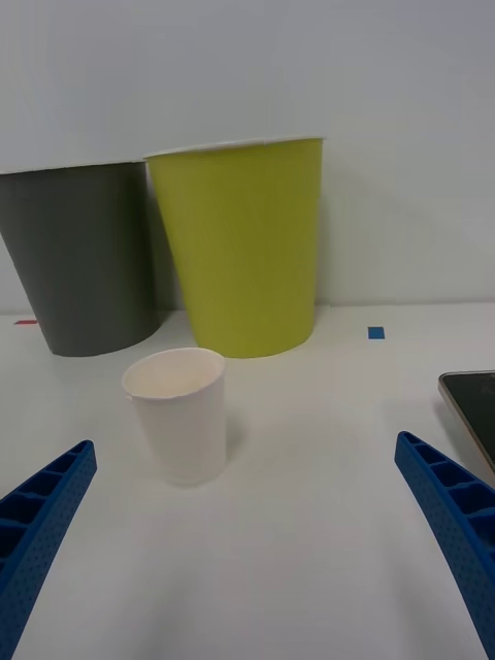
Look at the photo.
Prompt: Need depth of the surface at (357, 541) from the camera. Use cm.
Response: 23.5

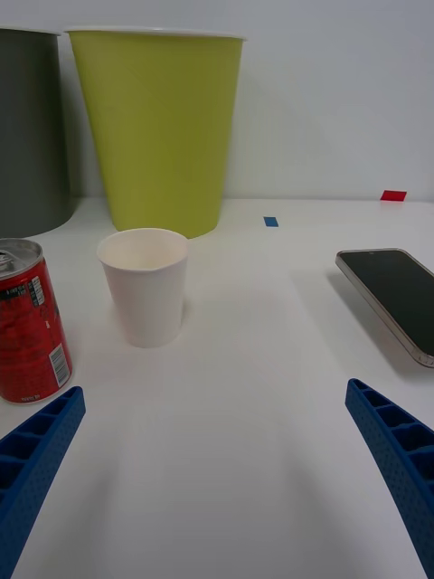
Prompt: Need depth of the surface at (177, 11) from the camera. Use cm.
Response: 46.3

